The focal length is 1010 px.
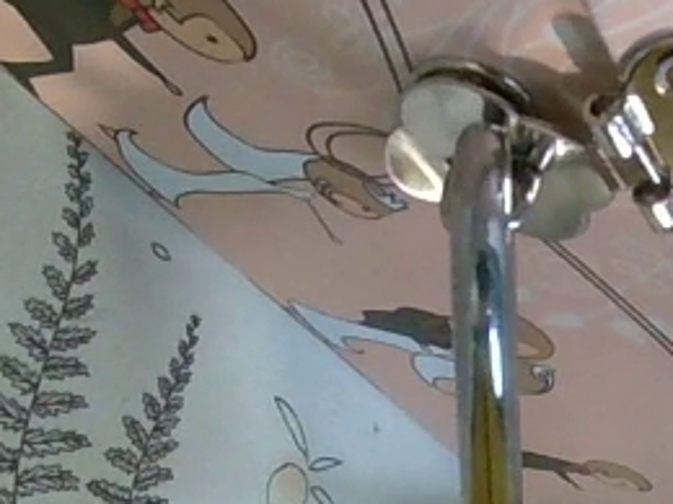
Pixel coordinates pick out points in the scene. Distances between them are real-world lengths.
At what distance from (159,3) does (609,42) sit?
4.2 centimetres

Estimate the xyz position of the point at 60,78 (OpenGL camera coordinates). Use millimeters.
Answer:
(-29, 19, -113)

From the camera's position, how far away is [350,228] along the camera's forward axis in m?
0.118

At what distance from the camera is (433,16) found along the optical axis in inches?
3.12

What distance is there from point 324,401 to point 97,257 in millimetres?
46

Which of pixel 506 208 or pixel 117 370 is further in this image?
pixel 117 370

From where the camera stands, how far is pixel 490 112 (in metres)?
0.082

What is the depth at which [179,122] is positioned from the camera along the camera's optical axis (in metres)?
0.111

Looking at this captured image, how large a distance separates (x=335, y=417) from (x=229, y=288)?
0.029m

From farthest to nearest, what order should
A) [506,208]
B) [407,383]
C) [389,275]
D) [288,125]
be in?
1. [407,383]
2. [389,275]
3. [288,125]
4. [506,208]

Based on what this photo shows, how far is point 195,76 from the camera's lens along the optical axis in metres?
0.102

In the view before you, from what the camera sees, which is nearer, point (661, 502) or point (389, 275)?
point (389, 275)

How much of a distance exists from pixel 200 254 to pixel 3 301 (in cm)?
2.8

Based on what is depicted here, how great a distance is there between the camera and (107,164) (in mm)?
126

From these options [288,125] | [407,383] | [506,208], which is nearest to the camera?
[506,208]

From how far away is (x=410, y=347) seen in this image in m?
0.145

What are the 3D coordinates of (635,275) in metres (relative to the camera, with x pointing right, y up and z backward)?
(0.032, -0.002, -0.104)

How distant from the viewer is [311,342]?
0.153m

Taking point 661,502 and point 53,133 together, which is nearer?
point 53,133

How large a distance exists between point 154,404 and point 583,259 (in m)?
0.058

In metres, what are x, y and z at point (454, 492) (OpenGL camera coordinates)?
(0.021, -0.043, -0.181)

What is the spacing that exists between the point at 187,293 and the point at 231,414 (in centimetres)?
1.8

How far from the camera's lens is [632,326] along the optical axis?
115 millimetres
